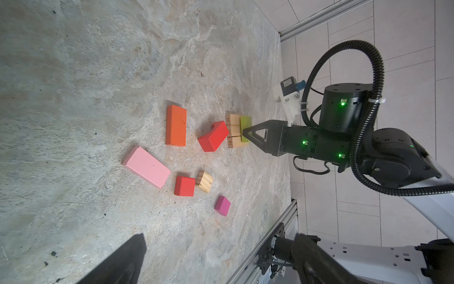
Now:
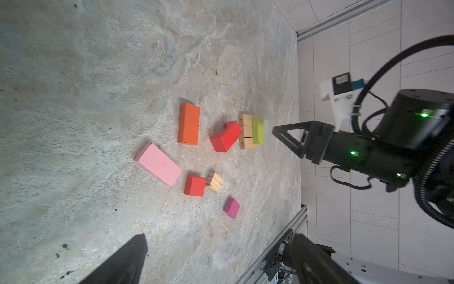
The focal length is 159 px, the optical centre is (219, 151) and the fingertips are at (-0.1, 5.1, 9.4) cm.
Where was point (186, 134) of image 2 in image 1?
[173, 135]
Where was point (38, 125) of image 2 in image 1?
[20, 133]
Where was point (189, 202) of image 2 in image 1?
[180, 203]
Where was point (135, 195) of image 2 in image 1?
[124, 198]
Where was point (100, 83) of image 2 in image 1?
[83, 89]
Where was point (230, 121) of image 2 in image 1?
[217, 121]
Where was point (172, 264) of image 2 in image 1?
[164, 264]
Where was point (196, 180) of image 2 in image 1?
[185, 181]
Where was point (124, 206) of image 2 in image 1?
[113, 210]
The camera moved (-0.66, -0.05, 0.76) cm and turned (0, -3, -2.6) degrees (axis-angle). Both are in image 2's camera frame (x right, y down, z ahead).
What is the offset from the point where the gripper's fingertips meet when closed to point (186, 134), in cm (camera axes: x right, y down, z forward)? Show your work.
Match in image 1: (173, 135)
Lens distortion: small
Corrected for the turn = (173, 135) rotated by (0, 3, 2.6) degrees = (183, 133)
Shift in x = 183 − 186 = -3 px, too small to triangulate
Depth by eye ≈ 24.8 cm
Right of the camera ≈ -5.1 cm
Down from the camera ≈ -2.5 cm
From the fingertips = (right, down, depth) − fingertips = (-5.1, -2.5, 24.8) − (-0.1, 5.1, 9.4) = (-5.0, -7.6, 15.4) cm
If I closed now, would that point be between the fingertips? no
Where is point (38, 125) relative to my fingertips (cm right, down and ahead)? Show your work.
Match in image 1: (20, 133)
Lens distortion: small
Corrected for the turn = (20, 133) rotated by (0, 3, 2.6) degrees = (41, 126)
Shift in x = 41 − 38 = 3 px, too small to triangulate
Depth by eye ≈ 14.7 cm
Right of the camera = (x − centre x) × depth ÷ focal length = (38 − 219) × 14.7 ÷ 159 = -16.7 cm
Down from the camera = (y − centre y) × depth ÷ focal length = (125 − 151) × 14.7 ÷ 159 = -2.4 cm
From the fingertips = (right, down, depth) − fingertips = (-16.7, -2.4, 14.7) − (-0.1, 5.1, 9.4) = (-16.6, -7.5, 5.3) cm
If I closed now, would that point be between the fingertips? no
